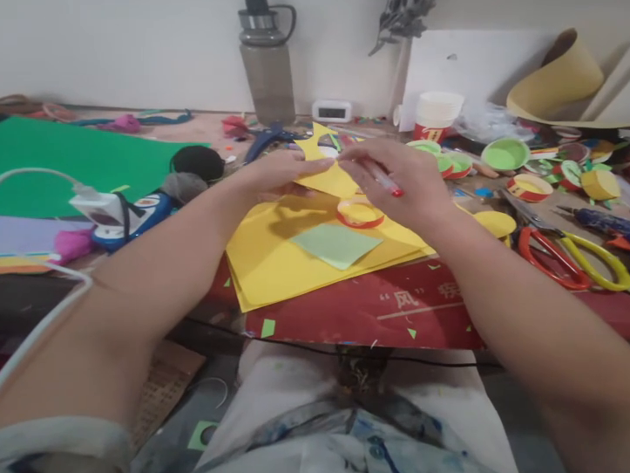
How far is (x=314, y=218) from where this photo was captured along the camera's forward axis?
359 mm

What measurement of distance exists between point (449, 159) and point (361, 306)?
331 millimetres

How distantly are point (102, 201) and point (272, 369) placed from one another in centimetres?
40.0

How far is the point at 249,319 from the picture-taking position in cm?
28.0

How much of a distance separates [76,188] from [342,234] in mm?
274

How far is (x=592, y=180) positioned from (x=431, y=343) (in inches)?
15.80

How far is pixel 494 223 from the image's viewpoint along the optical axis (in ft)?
1.082

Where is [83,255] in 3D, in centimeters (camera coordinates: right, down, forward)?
(-26.8, 2.8, 34.6)

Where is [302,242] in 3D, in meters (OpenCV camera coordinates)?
(-0.013, 0.009, 0.328)

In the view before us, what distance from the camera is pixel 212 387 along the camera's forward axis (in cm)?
93.5

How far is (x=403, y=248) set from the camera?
315 mm

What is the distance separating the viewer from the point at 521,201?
1.188ft

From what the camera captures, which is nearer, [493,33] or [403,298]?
[403,298]

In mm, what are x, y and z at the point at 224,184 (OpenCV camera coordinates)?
(-91, -71, 288)

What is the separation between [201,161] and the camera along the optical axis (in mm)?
425

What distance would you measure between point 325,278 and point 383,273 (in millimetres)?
63

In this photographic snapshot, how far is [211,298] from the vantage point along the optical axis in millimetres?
371

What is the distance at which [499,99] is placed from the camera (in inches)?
18.05

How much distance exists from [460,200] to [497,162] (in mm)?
125
